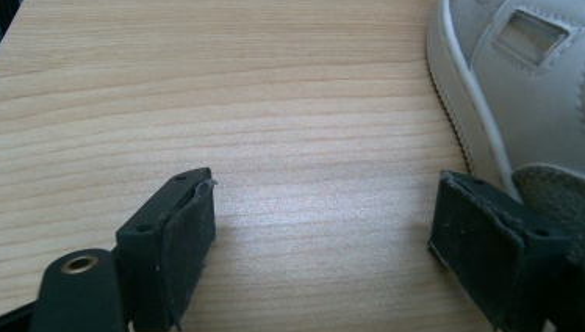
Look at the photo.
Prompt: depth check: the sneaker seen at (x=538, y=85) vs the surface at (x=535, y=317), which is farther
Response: the sneaker seen at (x=538, y=85)

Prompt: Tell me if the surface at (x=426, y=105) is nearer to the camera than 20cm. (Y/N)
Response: Y

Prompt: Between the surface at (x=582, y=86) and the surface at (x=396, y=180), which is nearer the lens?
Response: the surface at (x=582, y=86)

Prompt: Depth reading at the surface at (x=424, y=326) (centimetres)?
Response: 9.4cm

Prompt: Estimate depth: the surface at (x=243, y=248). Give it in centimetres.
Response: 10.5cm

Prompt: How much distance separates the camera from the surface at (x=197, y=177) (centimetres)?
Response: 8.6cm

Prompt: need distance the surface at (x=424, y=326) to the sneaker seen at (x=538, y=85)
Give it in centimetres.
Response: 7.1cm

